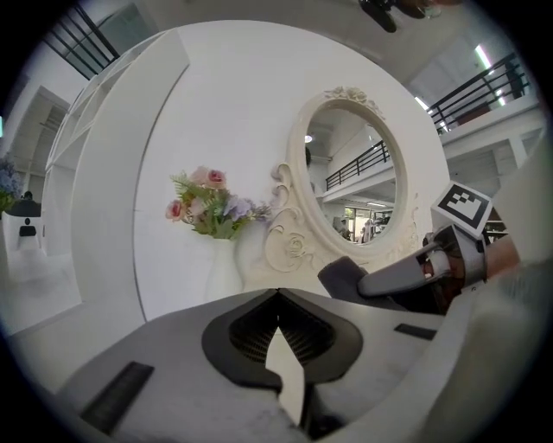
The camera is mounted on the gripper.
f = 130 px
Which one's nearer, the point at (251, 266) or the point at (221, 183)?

The point at (221, 183).

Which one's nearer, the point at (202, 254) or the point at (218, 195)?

The point at (218, 195).

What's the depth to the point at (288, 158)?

Roughly 0.367 m.

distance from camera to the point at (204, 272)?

Roughly 0.375 m.

